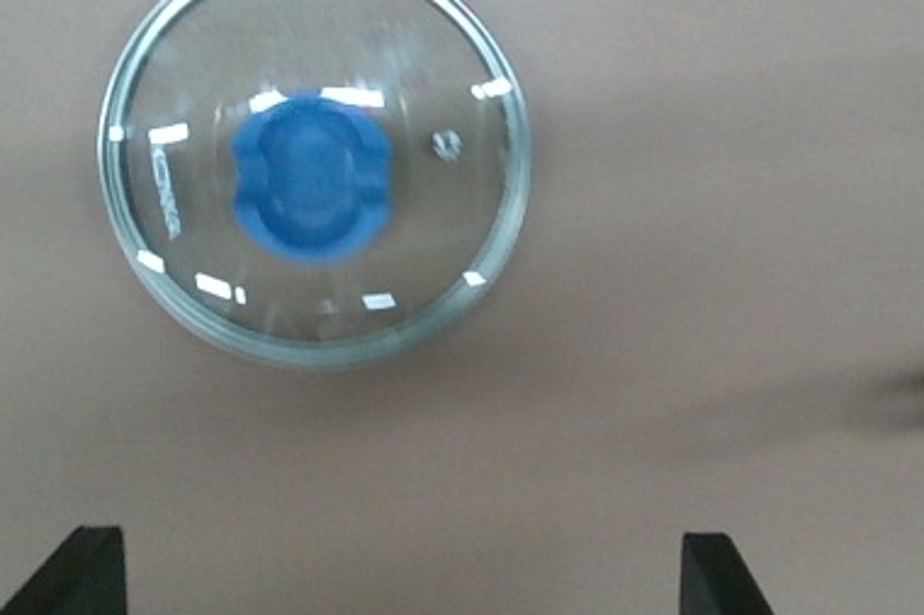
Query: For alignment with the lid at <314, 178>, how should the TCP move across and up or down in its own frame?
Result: The gripper should go 1.8 in to the left and 2.0 in up.
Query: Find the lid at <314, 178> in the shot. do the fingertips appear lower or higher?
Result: The fingertips are lower in the shot.
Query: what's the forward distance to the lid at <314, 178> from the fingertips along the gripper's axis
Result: 7.1 in.
